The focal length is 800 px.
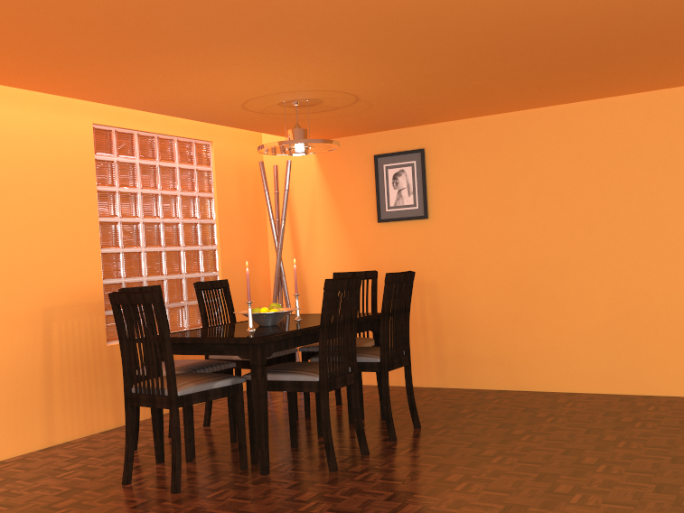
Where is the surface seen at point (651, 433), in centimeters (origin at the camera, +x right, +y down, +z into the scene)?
(141, 81, 372)

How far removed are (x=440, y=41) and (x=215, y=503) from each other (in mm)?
1984

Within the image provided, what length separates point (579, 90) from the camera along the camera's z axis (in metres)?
4.45

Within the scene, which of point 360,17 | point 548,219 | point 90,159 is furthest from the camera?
point 548,219

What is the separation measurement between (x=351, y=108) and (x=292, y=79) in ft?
2.89

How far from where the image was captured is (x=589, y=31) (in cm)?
323

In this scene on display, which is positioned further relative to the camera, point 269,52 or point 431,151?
point 431,151

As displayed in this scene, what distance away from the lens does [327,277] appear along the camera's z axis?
18.5 feet

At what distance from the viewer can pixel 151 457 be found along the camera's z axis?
3.70m

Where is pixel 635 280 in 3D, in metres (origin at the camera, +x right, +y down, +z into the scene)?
(1.67, 0.14, 4.67)

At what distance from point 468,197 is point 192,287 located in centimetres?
185

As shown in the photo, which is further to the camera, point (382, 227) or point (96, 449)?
point (382, 227)

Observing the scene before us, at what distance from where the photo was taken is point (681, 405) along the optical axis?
4.31 m

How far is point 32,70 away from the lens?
3203 mm

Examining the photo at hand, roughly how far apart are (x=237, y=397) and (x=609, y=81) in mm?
2522

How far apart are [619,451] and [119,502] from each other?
2.07 m

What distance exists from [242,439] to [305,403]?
1.10m

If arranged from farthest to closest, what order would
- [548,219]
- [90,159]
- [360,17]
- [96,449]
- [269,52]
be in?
1. [548,219]
2. [90,159]
3. [96,449]
4. [269,52]
5. [360,17]

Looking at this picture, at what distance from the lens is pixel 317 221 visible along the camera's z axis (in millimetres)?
5676

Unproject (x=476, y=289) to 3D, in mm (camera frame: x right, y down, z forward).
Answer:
(850, 210, 5125)

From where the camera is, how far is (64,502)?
9.92 ft

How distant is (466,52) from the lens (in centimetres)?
343

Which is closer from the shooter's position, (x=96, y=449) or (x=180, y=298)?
(x=96, y=449)
